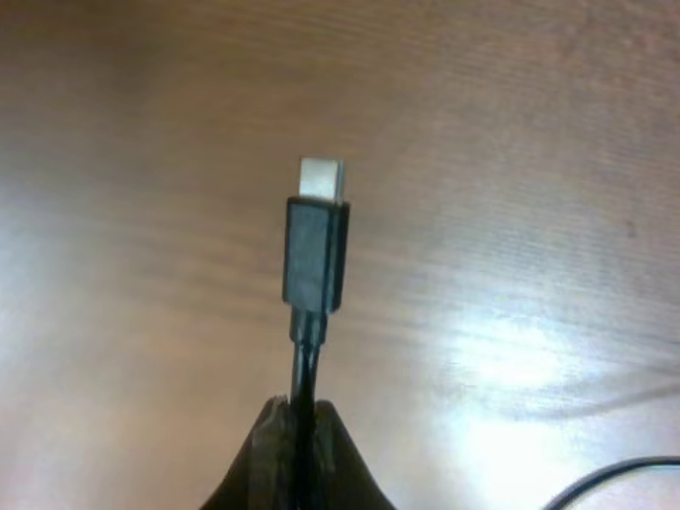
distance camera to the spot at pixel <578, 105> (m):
0.158
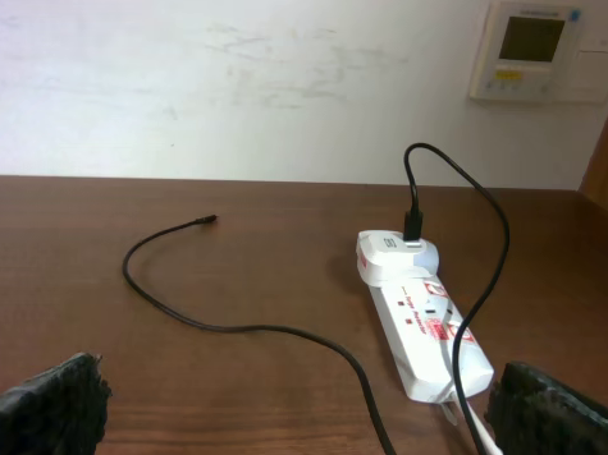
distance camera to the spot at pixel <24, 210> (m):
0.497
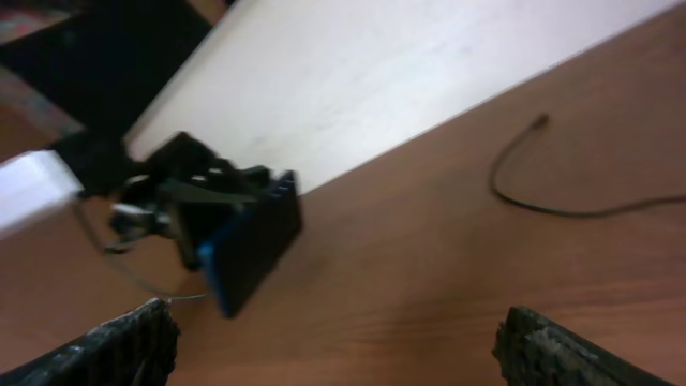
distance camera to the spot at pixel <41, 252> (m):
0.832
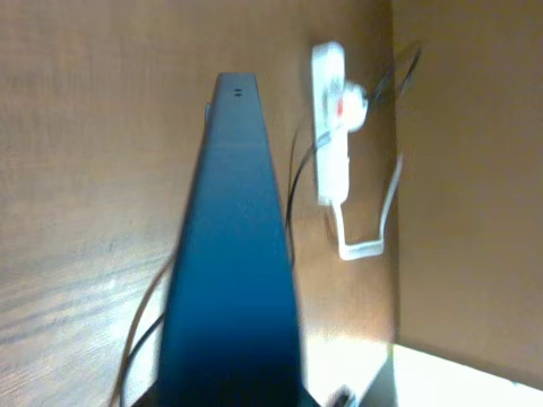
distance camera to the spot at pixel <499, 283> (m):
0.783
